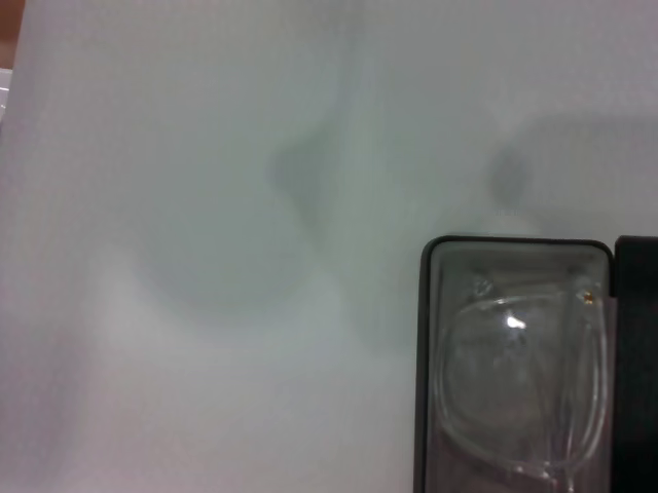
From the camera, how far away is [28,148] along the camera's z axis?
0.233 m

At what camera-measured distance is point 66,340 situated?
23.4 centimetres

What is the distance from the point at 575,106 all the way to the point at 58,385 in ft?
0.734

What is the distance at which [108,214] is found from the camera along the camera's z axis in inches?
9.24

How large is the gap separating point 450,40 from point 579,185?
75mm

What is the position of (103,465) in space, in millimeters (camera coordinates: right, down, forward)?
(-87, 81, 234)

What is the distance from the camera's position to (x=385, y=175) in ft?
0.780

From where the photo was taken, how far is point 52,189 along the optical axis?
9.20 inches

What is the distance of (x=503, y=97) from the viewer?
24.2 centimetres

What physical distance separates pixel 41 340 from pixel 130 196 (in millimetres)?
63

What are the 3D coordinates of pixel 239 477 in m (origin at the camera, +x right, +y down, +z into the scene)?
(-0.036, 0.086, 0.235)

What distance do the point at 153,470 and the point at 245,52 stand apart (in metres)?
0.161

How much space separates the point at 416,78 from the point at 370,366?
112 millimetres

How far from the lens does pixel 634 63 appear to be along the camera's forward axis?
249mm

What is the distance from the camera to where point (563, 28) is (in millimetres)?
246

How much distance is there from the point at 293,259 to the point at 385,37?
0.092 meters

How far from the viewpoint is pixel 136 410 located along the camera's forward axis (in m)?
0.234

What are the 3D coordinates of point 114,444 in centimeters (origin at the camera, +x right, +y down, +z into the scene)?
(-8.2, 7.3, 23.4)
